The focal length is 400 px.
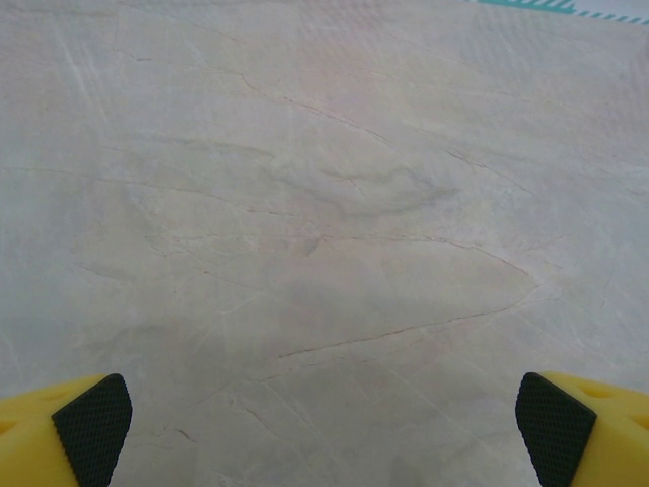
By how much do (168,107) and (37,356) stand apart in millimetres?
145

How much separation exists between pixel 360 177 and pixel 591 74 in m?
0.209

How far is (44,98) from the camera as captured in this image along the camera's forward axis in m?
0.217

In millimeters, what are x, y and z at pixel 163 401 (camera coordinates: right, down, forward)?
(-53, 54, 136)

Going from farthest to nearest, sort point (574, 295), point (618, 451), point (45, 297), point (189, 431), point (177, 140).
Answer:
1. point (177, 140)
2. point (574, 295)
3. point (45, 297)
4. point (189, 431)
5. point (618, 451)

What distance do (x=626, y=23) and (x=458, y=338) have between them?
34.9 cm

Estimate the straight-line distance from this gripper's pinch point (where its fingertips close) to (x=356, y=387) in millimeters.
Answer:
55

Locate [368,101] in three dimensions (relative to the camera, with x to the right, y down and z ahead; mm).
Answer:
(30, -87, 242)

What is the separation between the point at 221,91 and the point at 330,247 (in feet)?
0.407

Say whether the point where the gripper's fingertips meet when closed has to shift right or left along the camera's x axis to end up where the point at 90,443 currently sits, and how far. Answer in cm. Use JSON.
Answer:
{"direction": "left", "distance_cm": 4.7}

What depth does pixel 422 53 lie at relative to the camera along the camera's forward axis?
0.917 feet

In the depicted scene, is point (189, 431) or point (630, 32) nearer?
point (189, 431)

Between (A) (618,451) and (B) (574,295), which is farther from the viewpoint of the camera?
(B) (574,295)

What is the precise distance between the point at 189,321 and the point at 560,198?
195 millimetres

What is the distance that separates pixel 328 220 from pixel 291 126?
6.8 cm

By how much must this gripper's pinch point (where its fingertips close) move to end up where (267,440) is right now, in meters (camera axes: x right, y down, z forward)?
(-0.018, 0.030, 0.038)

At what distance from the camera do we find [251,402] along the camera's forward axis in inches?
5.43

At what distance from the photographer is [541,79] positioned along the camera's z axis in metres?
0.273

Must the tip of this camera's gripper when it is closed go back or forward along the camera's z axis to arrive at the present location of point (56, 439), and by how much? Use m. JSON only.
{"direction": "back", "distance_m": 0.024}

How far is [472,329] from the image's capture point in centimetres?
16.1

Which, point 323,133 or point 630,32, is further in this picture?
point 630,32

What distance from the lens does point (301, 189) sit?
0.647 feet

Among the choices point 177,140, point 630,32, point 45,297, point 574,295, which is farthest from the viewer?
point 630,32

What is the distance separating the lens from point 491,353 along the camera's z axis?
0.156 meters

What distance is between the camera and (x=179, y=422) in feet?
0.434

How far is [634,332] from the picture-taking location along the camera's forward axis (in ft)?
0.546

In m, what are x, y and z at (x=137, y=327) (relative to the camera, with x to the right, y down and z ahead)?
(-0.069, 0.031, 0.150)
